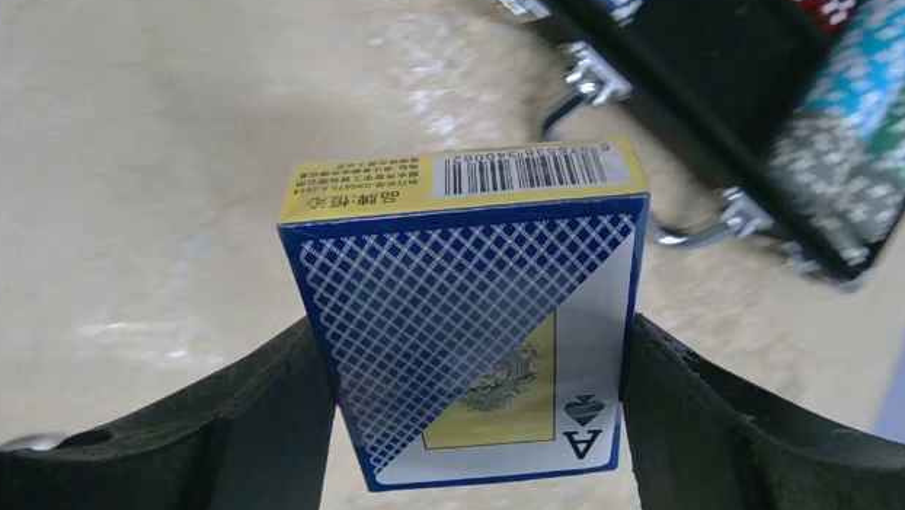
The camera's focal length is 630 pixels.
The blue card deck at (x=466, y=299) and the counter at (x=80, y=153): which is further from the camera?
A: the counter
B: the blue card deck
A
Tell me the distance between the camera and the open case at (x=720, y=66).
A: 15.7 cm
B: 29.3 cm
B
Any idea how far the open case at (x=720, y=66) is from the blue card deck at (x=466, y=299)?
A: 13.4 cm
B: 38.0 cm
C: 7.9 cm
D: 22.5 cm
D
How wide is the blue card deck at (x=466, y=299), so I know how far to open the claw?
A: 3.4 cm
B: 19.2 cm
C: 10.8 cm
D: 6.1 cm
D
